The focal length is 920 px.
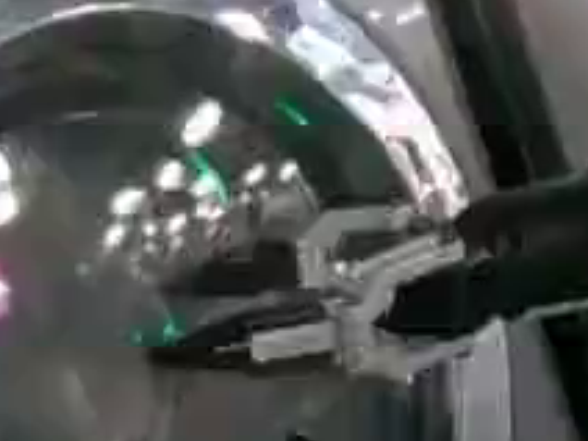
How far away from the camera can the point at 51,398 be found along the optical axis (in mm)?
507

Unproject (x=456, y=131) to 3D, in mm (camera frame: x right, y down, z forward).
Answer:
(122, -70, 768)

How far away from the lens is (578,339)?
79.2 cm

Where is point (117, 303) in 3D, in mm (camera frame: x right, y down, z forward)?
(-103, 49, 528)

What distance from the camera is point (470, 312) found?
1.241 feet

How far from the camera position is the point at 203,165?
0.569 metres

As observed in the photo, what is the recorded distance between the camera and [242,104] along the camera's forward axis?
0.582m

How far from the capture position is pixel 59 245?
20.54 inches

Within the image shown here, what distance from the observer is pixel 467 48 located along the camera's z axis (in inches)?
31.59

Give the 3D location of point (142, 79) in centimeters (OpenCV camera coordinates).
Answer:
(-9.3, -8.6, 55.4)

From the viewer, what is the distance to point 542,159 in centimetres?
80.2

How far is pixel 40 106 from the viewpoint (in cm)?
52.6
